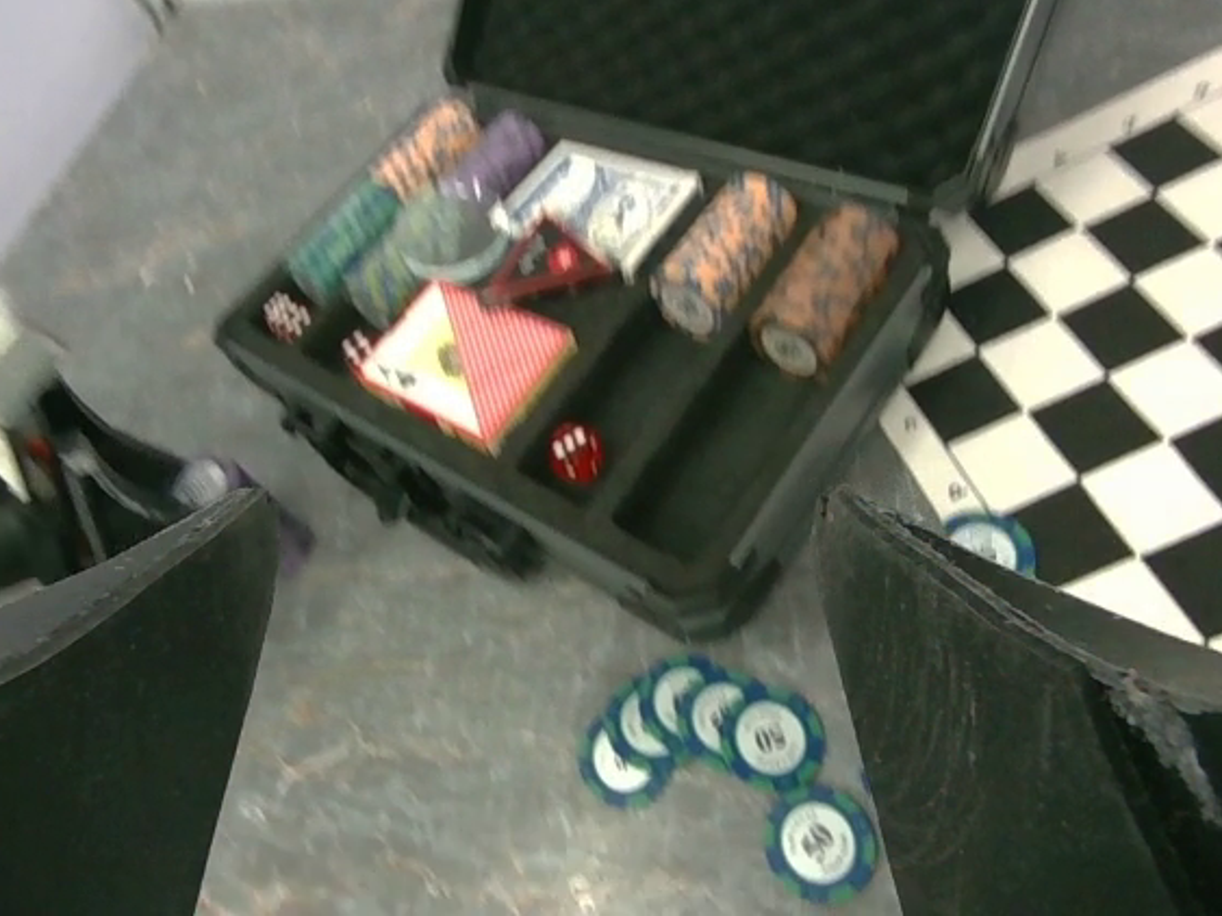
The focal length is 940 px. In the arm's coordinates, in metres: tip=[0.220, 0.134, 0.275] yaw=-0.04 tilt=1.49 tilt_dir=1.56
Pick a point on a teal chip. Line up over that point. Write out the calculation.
Teal chip: pixel (771, 736)
Where the gripper would land: (793, 809)
Error right in the picture ~ -0.004 m
Error up in the picture ~ 0.026 m
Picture right, in the arm's axes = (cos(yaw), sin(yaw)) = (cos(-0.04), sin(-0.04)) = (0.999, -0.040)
Picture up, in the arm's axes = (-sin(yaw), cos(yaw)) = (0.040, 0.999)
Move = error right * picture right + error up * picture up = -0.004 * (0.999, -0.040) + 0.026 * (0.040, 0.999) = (-0.003, 0.026) m
Target = tip + move = (0.220, 0.134) + (-0.003, 0.026) = (0.217, 0.160) m
Length of the move = sqrt((-0.003)**2 + 0.026**2) = 0.026 m
Lined up before moving (within 0.02 m)? 0.026 >= 0.02, so no
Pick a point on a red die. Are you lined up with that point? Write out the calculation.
Red die: pixel (574, 439)
Where the gripper would land: (793, 809)
Error right in the picture ~ -0.064 m
Error up in the picture ~ 0.144 m
Picture right, in the arm's axes = (cos(yaw), sin(yaw)) = (cos(-0.04), sin(-0.04)) = (0.999, -0.040)
Picture up, in the arm's axes = (-sin(yaw), cos(yaw)) = (0.040, 0.999)
Move = error right * picture right + error up * picture up = -0.064 * (0.999, -0.040) + 0.144 * (0.040, 0.999) = (-0.058, 0.146) m
Target = tip + move = (0.220, 0.134) + (-0.058, 0.146) = (0.162, 0.280) m
Length of the move = sqrt((-0.058)**2 + 0.146**2) = 0.157 m
Lined up (within 0.02 m)? 0.157 >= 0.02, so no
